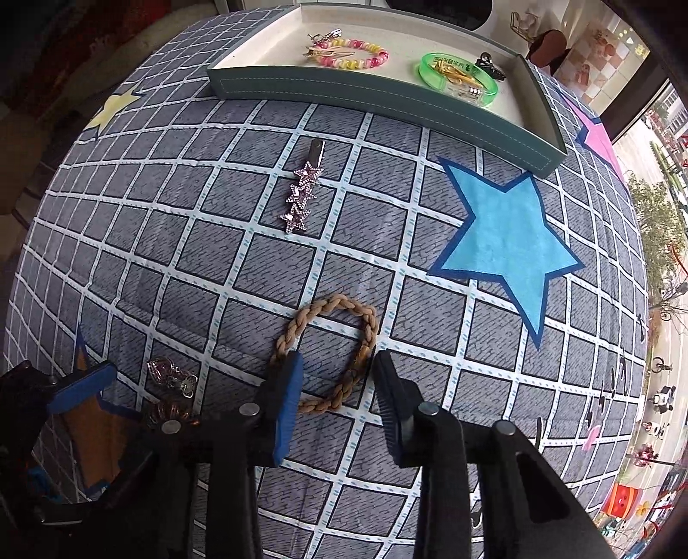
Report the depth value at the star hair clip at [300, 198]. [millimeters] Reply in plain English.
Looks like 149 millimetres.
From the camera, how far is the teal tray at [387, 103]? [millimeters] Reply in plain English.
Its depth is about 166 millimetres.
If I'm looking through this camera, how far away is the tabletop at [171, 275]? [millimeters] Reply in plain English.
The camera is 140 millimetres from the tabletop at [171, 275].
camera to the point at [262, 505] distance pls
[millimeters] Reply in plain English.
The camera is 113 millimetres from the point at [262, 505].
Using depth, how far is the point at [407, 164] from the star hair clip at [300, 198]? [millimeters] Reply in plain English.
Just about 75 millimetres.
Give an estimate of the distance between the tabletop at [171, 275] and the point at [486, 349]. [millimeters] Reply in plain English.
It comes to 193 millimetres.
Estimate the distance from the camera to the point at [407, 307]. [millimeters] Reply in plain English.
Its depth is about 137 millimetres.
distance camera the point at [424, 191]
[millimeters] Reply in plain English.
It's about 152 millimetres away.
